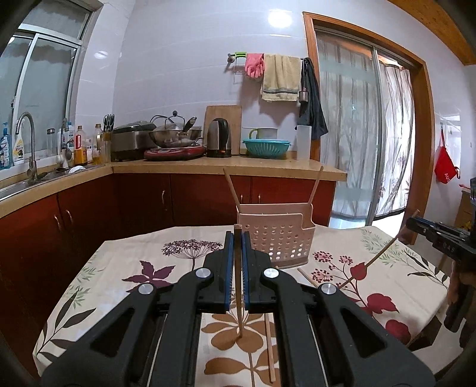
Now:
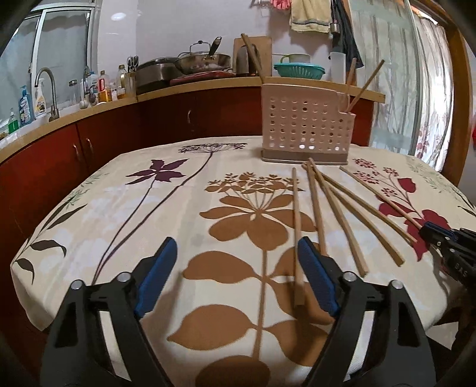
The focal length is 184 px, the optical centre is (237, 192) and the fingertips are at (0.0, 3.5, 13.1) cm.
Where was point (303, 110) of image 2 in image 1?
[272, 233]
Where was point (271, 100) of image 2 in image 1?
[246, 227]
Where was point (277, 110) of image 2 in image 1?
[250, 234]
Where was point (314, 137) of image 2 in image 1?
[280, 251]
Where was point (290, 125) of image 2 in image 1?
[261, 245]
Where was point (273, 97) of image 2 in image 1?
[248, 224]
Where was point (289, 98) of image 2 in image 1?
[261, 224]
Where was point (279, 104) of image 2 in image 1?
[252, 230]
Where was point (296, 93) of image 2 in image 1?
[267, 220]
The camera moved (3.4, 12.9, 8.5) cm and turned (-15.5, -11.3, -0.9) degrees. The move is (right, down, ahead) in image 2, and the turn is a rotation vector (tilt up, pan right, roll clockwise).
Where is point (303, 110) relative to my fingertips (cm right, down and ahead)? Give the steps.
Match in image 1: (272, 233)
Lens distortion: too large to triangulate
Depth by eye ≈ 28.4 cm
Right of the camera ≈ 11.5 cm
Down from the camera ≈ -14.3 cm
Offset = (right, down, depth) − fingertips = (11.5, -14.3, 28.4) − (0.0, 3.5, 13.1) = (11.5, -17.8, 15.3) cm
If I closed now, would that point be between the fingertips? no
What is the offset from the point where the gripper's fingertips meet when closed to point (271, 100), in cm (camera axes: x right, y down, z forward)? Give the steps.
Match in image 1: (246, 227)
Lens distortion: too large to triangulate
Depth by eye ≈ 28.6 cm
Right of the camera ≈ 5.8 cm
Down from the camera ≈ -15.8 cm
Offset = (right, down, depth) − fingertips = (5.8, -15.8, 28.6) − (0.0, 3.5, 13.1) = (5.8, -19.3, 15.5) cm
If I closed now, would that point be between the fingertips? no
